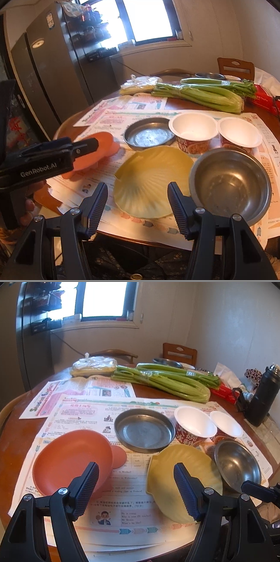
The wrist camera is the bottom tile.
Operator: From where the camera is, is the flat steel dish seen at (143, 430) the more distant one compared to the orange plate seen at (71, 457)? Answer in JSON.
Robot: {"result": true}
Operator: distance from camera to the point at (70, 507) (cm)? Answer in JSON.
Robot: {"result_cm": 5.9}
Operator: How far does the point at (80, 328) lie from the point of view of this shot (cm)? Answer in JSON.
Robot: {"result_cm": 98.2}
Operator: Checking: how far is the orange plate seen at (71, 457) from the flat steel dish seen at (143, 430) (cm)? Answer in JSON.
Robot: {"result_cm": 17.0}
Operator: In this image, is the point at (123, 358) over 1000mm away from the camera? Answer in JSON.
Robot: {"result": true}
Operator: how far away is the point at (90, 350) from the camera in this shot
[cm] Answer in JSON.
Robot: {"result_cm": 117.2}
